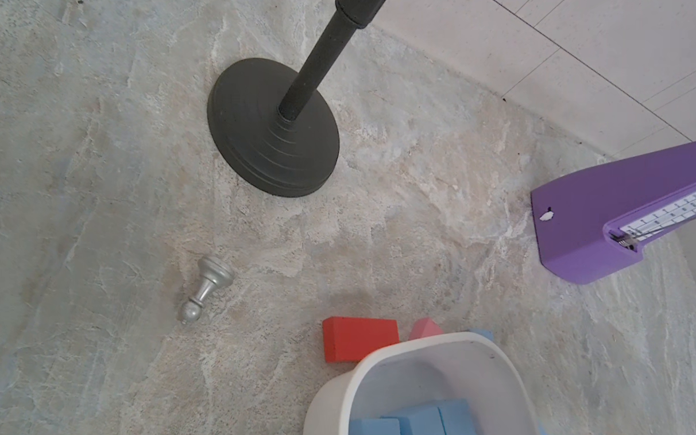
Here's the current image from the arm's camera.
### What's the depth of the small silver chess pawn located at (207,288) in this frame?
22.1 cm

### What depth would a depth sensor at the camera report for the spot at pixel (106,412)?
17.5 cm

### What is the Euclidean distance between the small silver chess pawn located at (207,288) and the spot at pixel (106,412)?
8.0 cm

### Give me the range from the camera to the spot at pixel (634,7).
52.0 cm

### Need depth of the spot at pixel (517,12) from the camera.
49.9 cm

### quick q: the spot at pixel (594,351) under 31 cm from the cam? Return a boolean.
false

